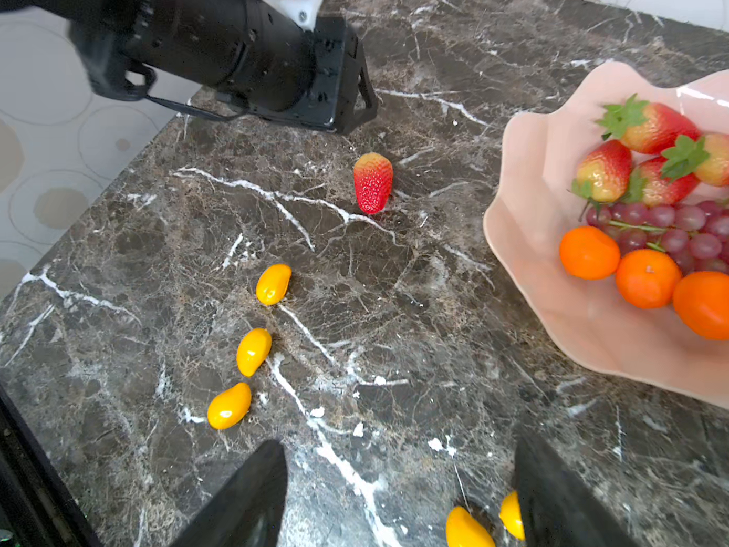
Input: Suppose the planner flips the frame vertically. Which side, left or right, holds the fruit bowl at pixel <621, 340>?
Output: Right.
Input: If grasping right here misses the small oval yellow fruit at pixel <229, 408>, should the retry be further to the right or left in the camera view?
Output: Left.
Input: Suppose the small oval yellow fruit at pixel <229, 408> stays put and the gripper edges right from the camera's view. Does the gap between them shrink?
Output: No.
